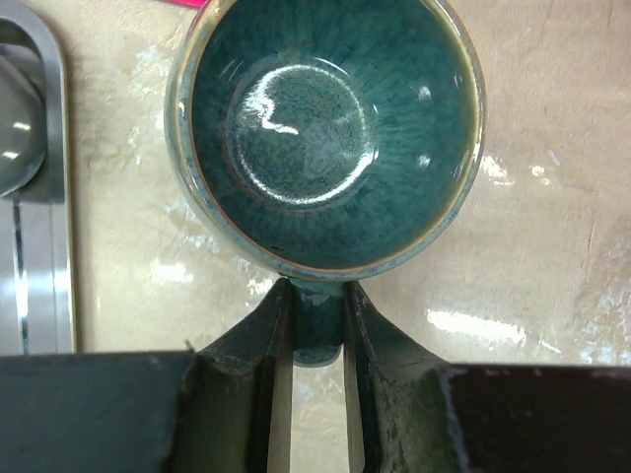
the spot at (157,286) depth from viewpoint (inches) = 9
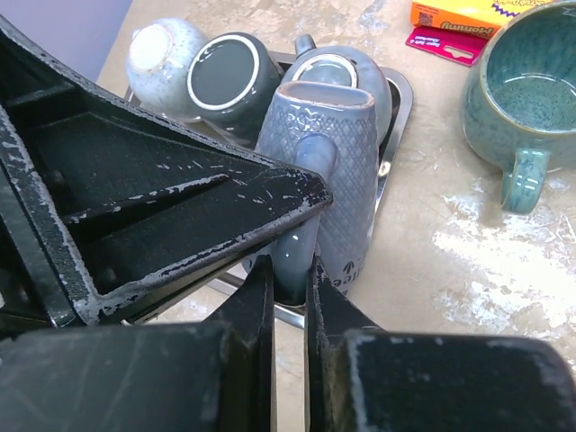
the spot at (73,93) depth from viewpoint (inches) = 4
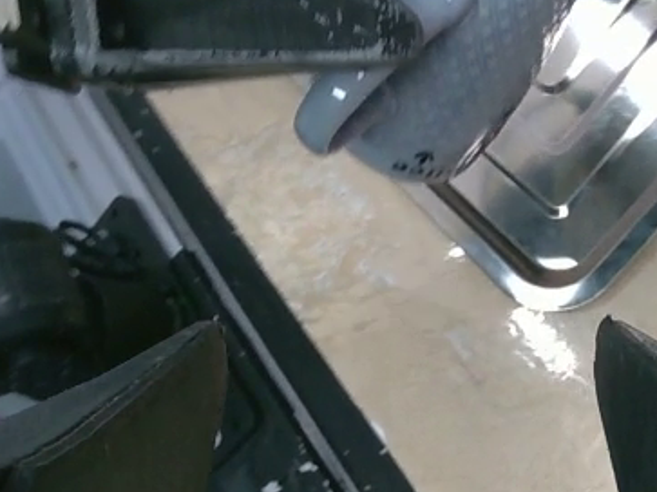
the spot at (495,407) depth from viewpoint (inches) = 14
